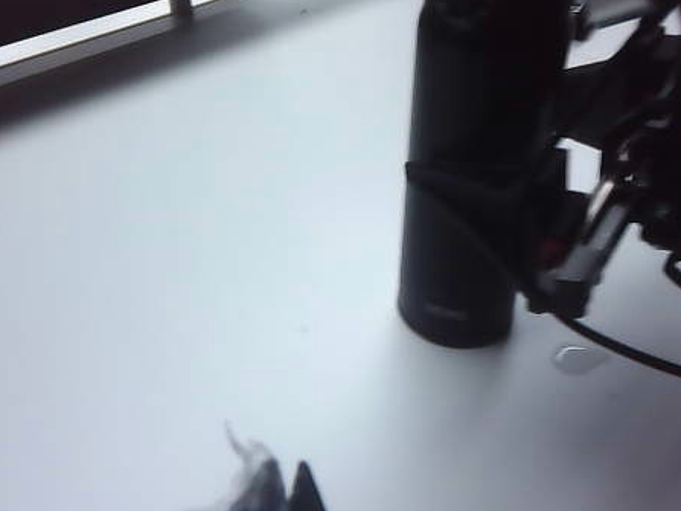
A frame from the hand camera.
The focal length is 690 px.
how much left or right till im lined up with the thermos seen at (474, 136)
No need to be exact. Reply in plain English.
0.06 m to the right, approximately.
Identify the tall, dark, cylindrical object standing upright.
It looks like a black thermos or insulated bottle.
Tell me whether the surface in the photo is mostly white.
Yes, the surface is mostly white.
How far does the arm still need to advance before the fingertips are even with the thermos seen at (474, 136)? No need to be exact. Reply in plain English.
0.21 m forward.
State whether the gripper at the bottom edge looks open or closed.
Nearly or fully closed.
